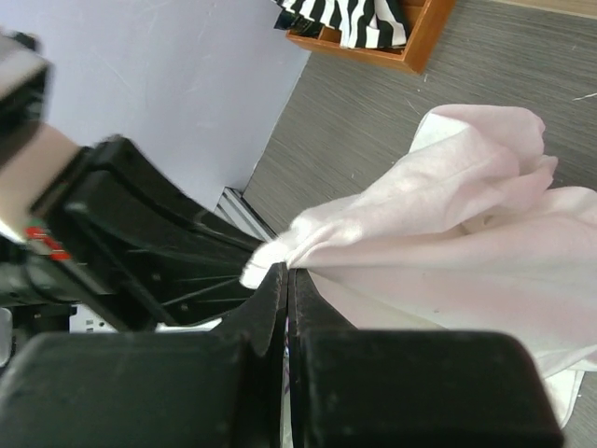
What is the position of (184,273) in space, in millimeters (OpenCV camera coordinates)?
(-58, 24, 194)

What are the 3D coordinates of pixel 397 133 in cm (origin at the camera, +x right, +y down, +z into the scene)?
(14.6, -13.2, 51.3)

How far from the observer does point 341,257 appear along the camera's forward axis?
142 millimetres

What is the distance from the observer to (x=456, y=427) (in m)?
0.030

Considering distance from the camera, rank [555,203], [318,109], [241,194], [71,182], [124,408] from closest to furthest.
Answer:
[124,408], [71,182], [555,203], [318,109], [241,194]

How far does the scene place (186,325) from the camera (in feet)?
0.676

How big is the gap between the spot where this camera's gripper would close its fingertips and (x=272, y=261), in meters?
0.008

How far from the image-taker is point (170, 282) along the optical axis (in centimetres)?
19.8

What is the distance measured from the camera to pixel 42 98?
0.516ft

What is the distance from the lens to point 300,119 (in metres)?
0.657

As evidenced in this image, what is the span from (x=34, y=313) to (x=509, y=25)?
0.536m

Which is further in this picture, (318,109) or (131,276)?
(318,109)

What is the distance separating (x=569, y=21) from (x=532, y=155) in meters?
0.317

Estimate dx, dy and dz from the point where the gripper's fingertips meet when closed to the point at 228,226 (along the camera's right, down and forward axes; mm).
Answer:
(-33, -19, 49)

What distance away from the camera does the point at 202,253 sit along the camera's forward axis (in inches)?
7.16

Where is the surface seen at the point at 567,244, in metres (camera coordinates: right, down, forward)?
(0.125, 0.007, 0.165)

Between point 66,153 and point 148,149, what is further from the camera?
point 148,149

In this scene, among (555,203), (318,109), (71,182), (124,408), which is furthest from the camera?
(318,109)

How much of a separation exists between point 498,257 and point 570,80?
0.334 meters

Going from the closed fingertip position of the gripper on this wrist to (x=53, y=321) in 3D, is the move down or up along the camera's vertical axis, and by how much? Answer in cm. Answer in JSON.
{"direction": "down", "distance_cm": 3.8}

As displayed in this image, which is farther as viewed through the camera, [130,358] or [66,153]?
[66,153]

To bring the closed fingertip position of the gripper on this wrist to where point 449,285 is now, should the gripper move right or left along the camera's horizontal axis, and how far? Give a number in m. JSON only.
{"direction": "right", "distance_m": 0.071}

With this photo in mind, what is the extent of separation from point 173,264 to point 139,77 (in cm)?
50.1

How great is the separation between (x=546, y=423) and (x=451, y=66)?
522 millimetres

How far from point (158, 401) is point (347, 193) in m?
0.547

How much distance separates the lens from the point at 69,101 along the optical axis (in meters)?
0.544

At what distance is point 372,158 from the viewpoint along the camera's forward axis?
1.767 feet
